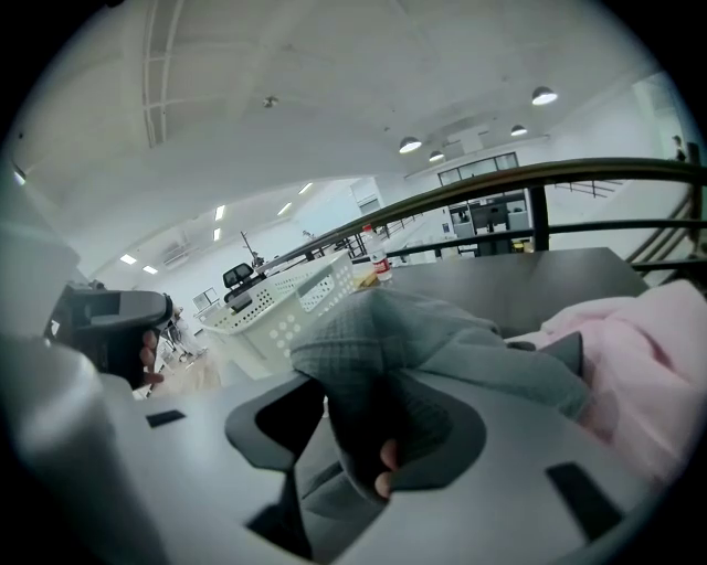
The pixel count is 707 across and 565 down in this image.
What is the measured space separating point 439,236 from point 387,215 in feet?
24.897

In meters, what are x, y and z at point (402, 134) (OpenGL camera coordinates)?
(1.384, 4.464, -3.788)

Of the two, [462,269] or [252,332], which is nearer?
[252,332]

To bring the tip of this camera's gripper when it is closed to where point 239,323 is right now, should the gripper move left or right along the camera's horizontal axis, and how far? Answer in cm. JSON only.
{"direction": "left", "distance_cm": 32.5}

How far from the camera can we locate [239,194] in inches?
82.40

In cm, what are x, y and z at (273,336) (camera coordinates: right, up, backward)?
(-9.4, -5.8, -17.7)

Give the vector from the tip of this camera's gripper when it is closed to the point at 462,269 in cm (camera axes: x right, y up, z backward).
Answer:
(36.6, 10.8, -39.8)

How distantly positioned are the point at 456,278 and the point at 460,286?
0.167 ft

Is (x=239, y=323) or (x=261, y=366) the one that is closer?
(x=261, y=366)

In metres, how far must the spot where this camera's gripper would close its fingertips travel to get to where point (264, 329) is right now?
0.111

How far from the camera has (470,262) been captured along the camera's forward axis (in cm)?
52.7

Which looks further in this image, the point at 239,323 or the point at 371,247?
the point at 371,247

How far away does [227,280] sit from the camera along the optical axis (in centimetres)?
152.5

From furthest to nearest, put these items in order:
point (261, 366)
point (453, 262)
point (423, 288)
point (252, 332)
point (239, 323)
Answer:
point (453, 262) → point (423, 288) → point (239, 323) → point (261, 366) → point (252, 332)

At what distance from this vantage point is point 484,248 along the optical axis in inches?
240.95

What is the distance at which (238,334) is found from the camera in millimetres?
154

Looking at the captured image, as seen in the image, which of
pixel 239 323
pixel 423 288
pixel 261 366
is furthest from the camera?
pixel 423 288

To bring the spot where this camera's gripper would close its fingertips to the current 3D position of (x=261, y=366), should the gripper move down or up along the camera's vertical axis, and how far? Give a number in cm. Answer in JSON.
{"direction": "down", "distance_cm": 5.4}

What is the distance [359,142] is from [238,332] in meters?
5.144

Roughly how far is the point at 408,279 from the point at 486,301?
298mm

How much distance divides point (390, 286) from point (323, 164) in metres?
3.673

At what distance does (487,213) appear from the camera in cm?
557.7

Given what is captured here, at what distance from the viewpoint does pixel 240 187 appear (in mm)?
2073

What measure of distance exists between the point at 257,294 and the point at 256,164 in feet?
9.671

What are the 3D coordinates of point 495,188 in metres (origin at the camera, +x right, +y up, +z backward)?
(0.488, 0.343, -0.430)

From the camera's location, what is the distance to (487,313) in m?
0.301

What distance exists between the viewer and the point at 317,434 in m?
0.219
